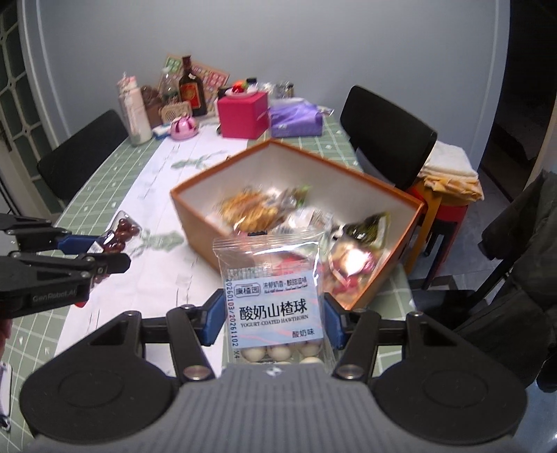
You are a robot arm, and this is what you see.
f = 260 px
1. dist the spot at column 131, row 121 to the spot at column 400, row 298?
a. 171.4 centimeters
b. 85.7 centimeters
b.
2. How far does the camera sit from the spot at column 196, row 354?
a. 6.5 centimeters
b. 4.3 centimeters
a.
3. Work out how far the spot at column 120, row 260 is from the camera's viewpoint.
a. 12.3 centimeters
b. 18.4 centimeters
b.
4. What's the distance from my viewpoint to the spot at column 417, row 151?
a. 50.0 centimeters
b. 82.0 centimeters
a.
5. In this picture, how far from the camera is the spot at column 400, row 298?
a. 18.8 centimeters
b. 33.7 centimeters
b.
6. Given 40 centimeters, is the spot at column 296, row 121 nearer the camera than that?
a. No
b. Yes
a.
